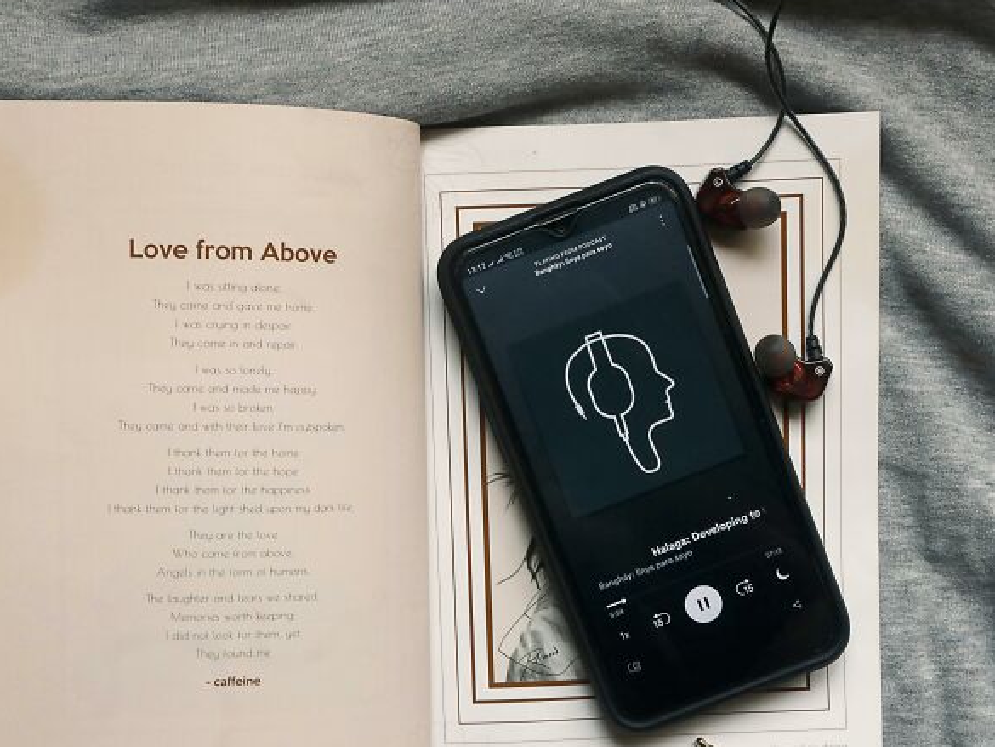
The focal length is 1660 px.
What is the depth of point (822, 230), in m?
0.525
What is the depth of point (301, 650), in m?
0.510
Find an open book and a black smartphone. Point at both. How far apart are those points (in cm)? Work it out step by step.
Open book: at (318, 477), depth ≈ 50.8 cm
Black smartphone: at (642, 448), depth ≈ 52.2 cm
Difference in the image plane ≈ 10.1 cm
Depth difference = 52.2 − 50.8 = 1.4 cm
Straight-line distance = √(difference in the image plane² + depth difference²) = √(10.1² + 1.4²) = 10.2 cm
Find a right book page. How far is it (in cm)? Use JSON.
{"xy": [485, 528], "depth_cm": 52.9}
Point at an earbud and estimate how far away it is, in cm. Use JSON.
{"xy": [735, 203], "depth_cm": 51.4}
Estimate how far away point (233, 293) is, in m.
0.504
